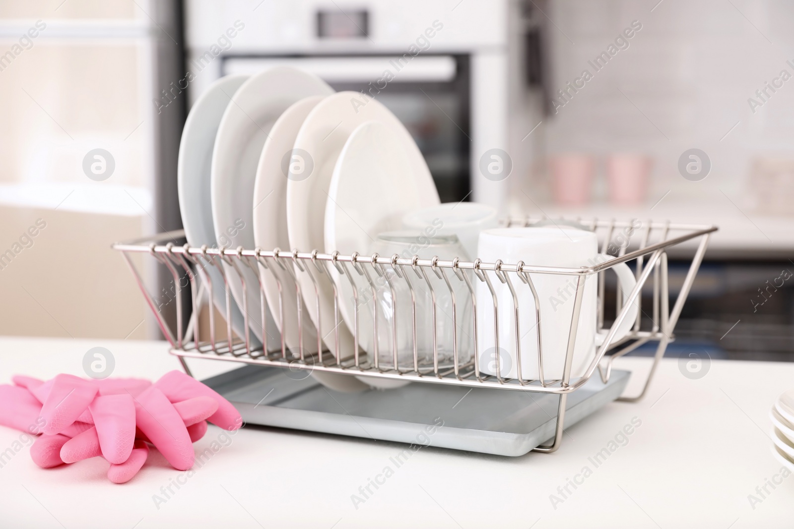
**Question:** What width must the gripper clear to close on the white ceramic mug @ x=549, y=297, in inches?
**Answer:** I'd put it at 4.7 in.

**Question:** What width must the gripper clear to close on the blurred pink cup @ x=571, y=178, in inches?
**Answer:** I'd put it at 3.5 in.

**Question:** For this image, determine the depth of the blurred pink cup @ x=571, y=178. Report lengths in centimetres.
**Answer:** The blurred pink cup @ x=571, y=178 sits about 246.5 cm away.

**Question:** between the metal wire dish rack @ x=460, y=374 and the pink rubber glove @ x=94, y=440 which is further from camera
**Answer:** The more distant is the metal wire dish rack.

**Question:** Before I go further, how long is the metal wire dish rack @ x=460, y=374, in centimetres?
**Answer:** Best guess, 43.9 cm.

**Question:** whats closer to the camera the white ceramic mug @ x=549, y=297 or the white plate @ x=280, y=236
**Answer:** It's the white ceramic mug.

